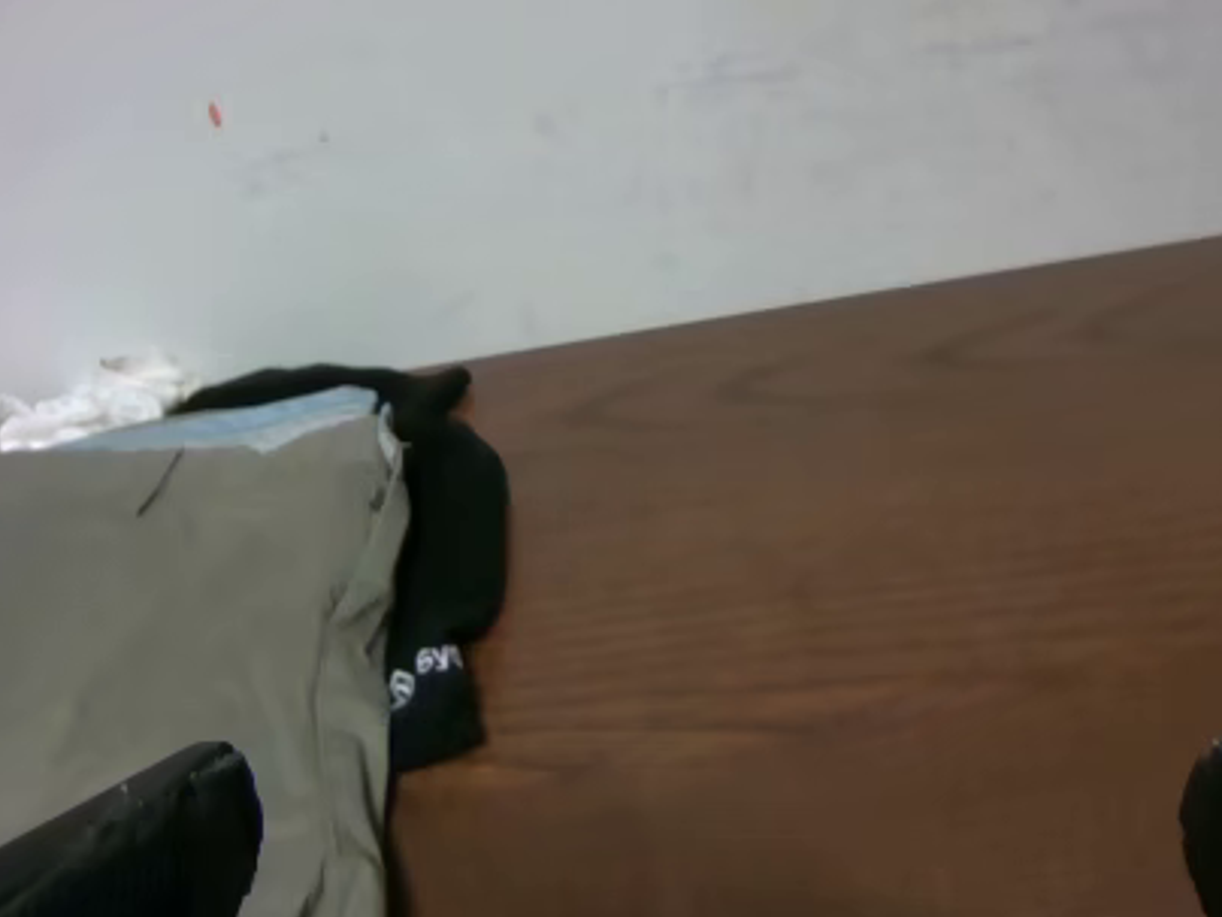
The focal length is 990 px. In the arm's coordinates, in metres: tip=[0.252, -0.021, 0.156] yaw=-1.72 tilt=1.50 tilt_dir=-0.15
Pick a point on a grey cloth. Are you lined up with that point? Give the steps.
Grey cloth: pixel (116, 606)
Where the gripper would land if lowered vertically: below the image
Gap right in the image ≈ -0.245 m
Gap up in the image ≈ 0.222 m
Image right, in the arm's axes = (cos(yaw), sin(yaw)) = (cos(-1.72), sin(-1.72)) = (-0.149, -0.989)
Image up, in the arm's axes = (-sin(yaw), cos(yaw)) = (0.989, -0.149)
Move = gap right × image right + gap up × image up = -0.245 × (-0.149, -0.989) + 0.222 × (0.989, -0.149) = (0.256, 0.209) m
New position = tip + move = (0.252, -0.021) + (0.256, 0.209) = (0.508, 0.188) m
Distance to move = √(0.256² + 0.209²) = 0.330 m
Lined up (within 0.02 m)? 0.330 ≥ 0.02, so no
